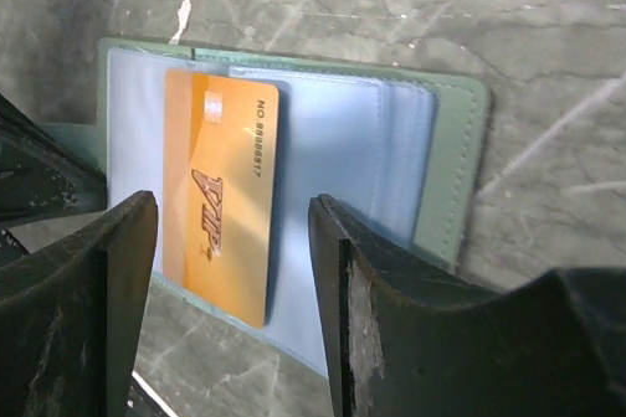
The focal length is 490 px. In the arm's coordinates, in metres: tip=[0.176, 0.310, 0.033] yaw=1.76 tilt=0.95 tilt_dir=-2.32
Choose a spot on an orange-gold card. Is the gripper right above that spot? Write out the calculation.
Orange-gold card: at (221, 119)
Where the gripper would land: (267, 191)
Gap right in the image ≈ -0.019 m
Gap up in the image ≈ 0.022 m
Image right, in the arm's axes = (cos(yaw), sin(yaw)) = (cos(1.76), sin(1.76)) = (-0.188, 0.982)
Image up, in the arm's axes = (-sin(yaw), cos(yaw)) = (-0.982, -0.188)
Move = gap right * image right + gap up * image up = -0.019 * (-0.188, 0.982) + 0.022 * (-0.982, -0.188) = (-0.018, -0.023) m
Target = tip + move = (0.176, 0.310) + (-0.018, -0.023) = (0.158, 0.287) m
Length of the move = sqrt((-0.018)^2 + (-0.023)^2) = 0.029 m
Lined up (within 0.02 m)? 0.029 >= 0.02, so no
